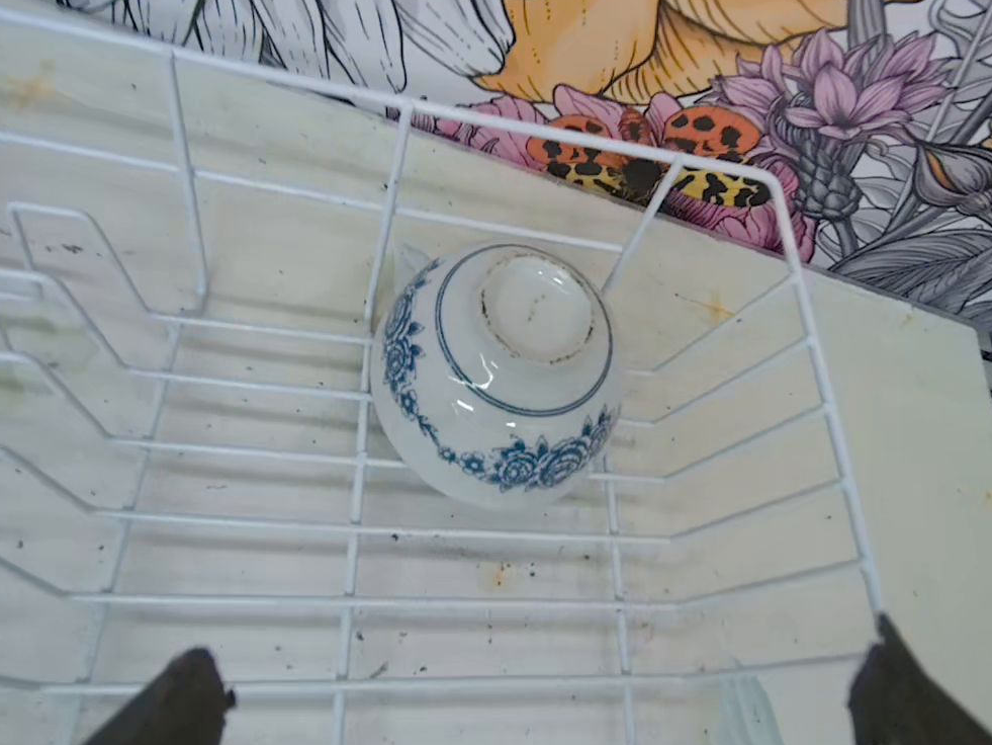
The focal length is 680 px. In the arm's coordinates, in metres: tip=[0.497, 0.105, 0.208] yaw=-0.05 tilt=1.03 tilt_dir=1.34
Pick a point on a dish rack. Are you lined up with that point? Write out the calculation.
Dish rack: at (351, 603)
Going straight down, the gripper lands at: (377, 714)
Offset right in the picture: about -0.015 m
Offset up in the picture: about 0.036 m
Picture right, in the arm's axes = (cos(yaw), sin(yaw)) = (cos(-0.05), sin(-0.05)) = (0.999, -0.050)
Picture up, in the arm's axes = (-sin(yaw), cos(yaw)) = (0.050, 0.999)
Move = offset right * picture right + offset up * picture up = -0.015 * (0.999, -0.050) + 0.036 * (0.050, 0.999) = (-0.013, 0.037) m
Target = tip + move = (0.497, 0.105) + (-0.013, 0.037) = (0.484, 0.142) m
Distance to move = sqrt((-0.013)^2 + 0.037^2) = 0.039 m
Lined up (within 0.02 m)? 0.039 >= 0.02, so no
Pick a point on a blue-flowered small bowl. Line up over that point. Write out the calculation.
Blue-flowered small bowl: at (494, 374)
Going straight down, the gripper lands at: (377, 714)
Offset right in the picture: about 0.024 m
Offset up in the picture: about 0.103 m
Picture right, in the arm's axes = (cos(yaw), sin(yaw)) = (cos(-0.05), sin(-0.05)) = (0.999, -0.050)
Picture up, in the arm's axes = (-sin(yaw), cos(yaw)) = (0.050, 0.999)
Move = offset right * picture right + offset up * picture up = 0.024 * (0.999, -0.050) + 0.103 * (0.050, 0.999) = (0.029, 0.102) m
Target = tip + move = (0.497, 0.105) + (0.029, 0.102) = (0.526, 0.207) m
Distance to move = sqrt(0.029^2 + 0.102^2) = 0.106 m
Lined up before the move (within 0.02 m)? 0.106 >= 0.02, so no
